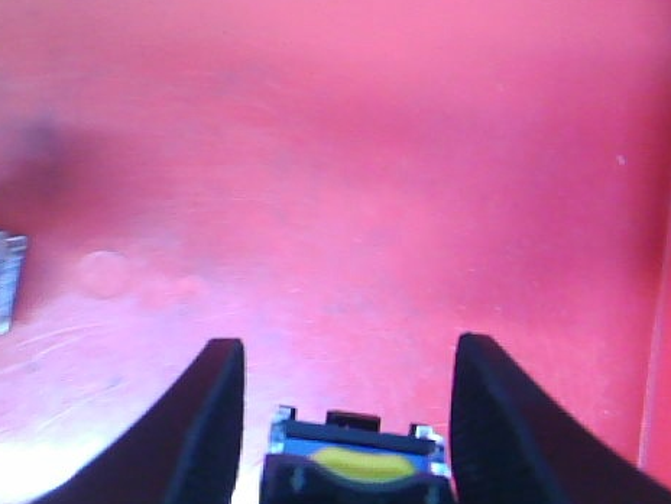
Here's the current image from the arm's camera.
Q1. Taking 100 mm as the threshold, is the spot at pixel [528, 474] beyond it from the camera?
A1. nope

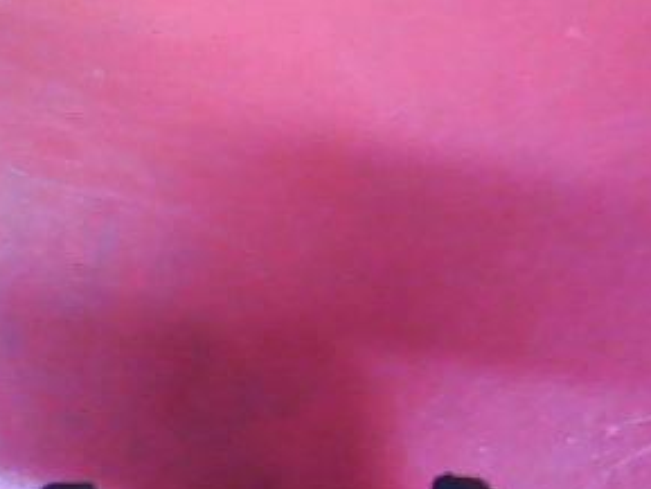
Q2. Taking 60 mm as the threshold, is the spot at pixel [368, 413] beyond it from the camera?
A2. yep

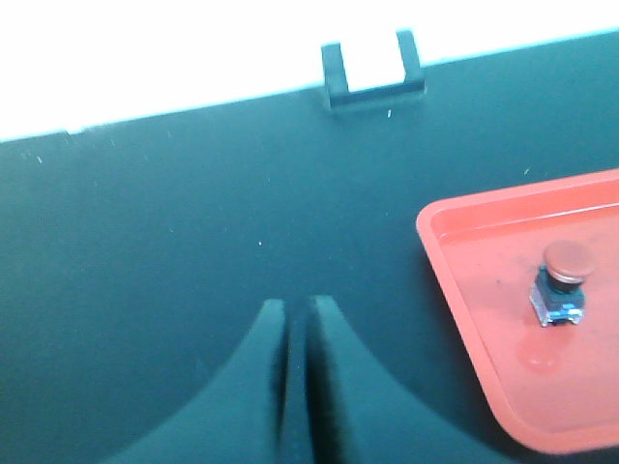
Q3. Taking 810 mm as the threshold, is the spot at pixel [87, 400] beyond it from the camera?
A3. nope

